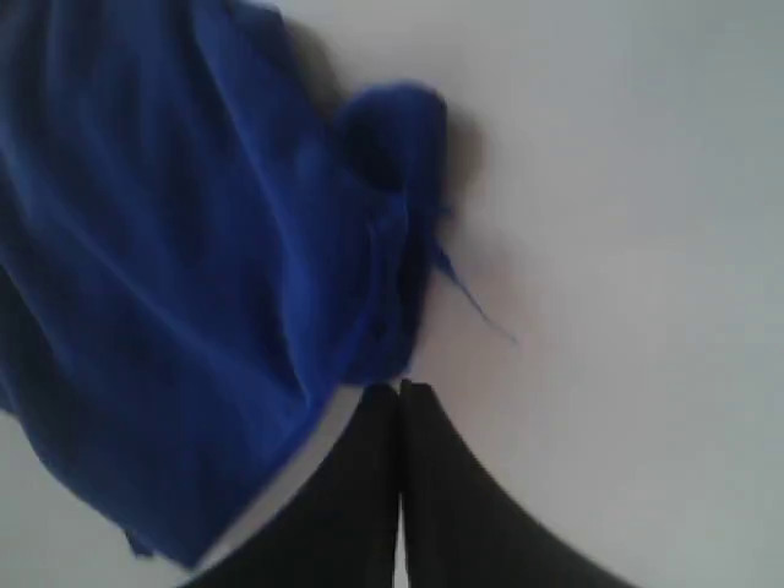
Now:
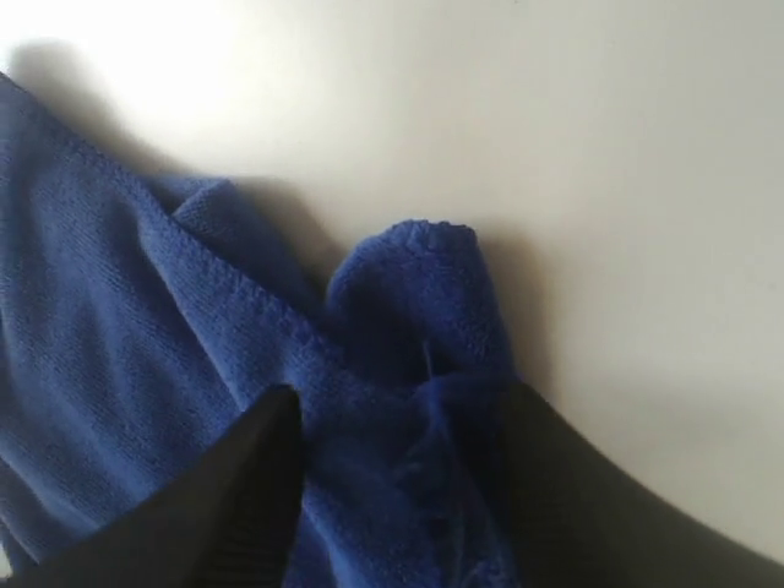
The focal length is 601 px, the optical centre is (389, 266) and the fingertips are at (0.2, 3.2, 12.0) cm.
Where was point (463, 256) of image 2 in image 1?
[435, 121]
